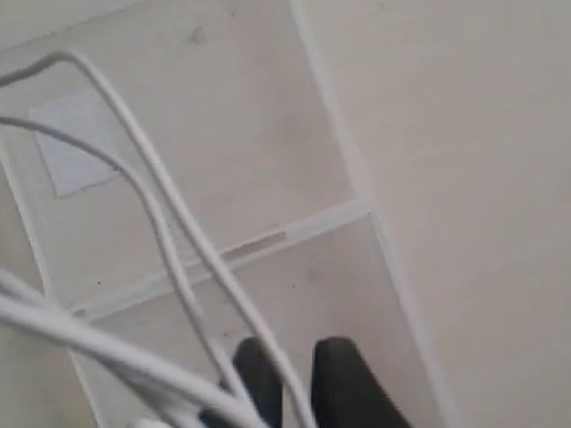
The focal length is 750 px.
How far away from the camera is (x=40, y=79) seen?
0.261 meters

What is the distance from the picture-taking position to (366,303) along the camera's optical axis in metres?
0.261

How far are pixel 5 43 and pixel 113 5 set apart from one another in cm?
4.0

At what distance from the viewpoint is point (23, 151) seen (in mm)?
260

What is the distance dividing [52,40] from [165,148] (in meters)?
0.054

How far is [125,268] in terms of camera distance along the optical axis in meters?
0.260

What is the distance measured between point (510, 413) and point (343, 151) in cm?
10.8

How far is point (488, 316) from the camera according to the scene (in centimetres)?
26.2

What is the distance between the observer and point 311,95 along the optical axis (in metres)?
0.260

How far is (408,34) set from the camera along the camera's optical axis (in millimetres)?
260

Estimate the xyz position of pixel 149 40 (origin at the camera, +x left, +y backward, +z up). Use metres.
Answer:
(0.047, -0.260, 0.061)

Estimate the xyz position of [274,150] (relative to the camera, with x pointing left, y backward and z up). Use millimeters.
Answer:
(4, -260, 22)

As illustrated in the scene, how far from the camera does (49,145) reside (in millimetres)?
260

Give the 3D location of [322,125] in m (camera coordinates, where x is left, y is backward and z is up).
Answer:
(-0.013, -0.260, 0.031)

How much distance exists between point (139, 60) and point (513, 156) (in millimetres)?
135

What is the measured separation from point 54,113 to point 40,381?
0.303 ft

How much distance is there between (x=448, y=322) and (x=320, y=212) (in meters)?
0.058

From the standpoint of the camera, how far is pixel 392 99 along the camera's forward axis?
0.853ft
